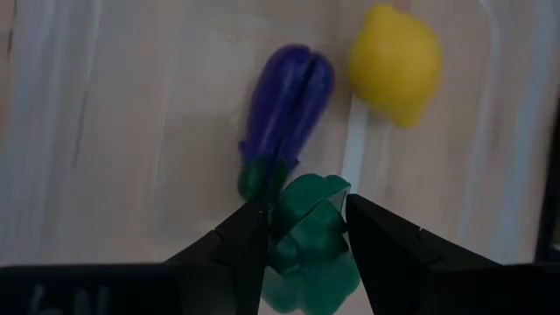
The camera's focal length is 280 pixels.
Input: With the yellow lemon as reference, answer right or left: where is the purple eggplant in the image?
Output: Left.
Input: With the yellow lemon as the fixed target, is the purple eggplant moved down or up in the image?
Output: Up.
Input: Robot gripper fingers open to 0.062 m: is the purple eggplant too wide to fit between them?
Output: No.
